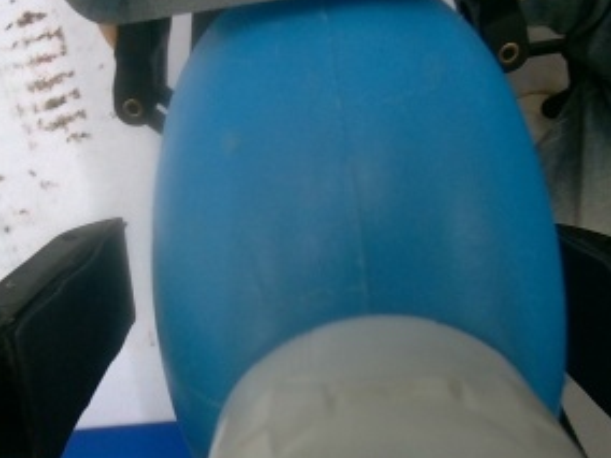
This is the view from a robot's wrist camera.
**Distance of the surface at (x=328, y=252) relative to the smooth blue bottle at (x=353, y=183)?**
10 mm

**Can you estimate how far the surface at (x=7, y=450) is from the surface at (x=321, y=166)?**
63 mm

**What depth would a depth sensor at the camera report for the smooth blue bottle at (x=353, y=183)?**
65 mm

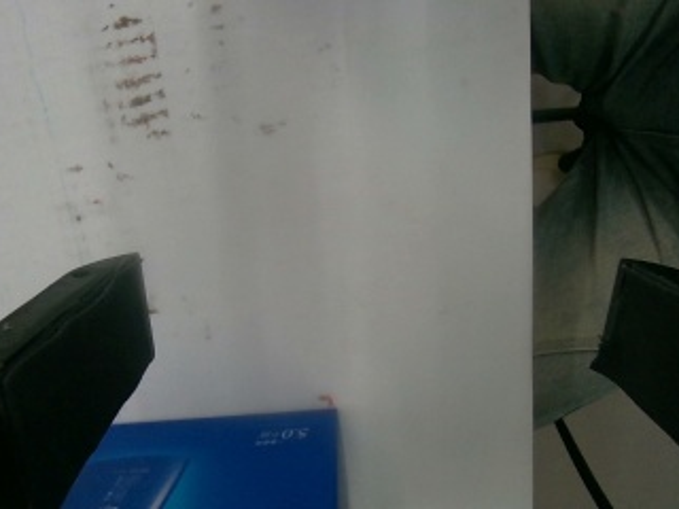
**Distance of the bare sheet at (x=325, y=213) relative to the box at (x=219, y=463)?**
167 mm

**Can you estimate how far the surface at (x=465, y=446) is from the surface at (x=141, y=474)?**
221 mm

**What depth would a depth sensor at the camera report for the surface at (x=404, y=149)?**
290 mm

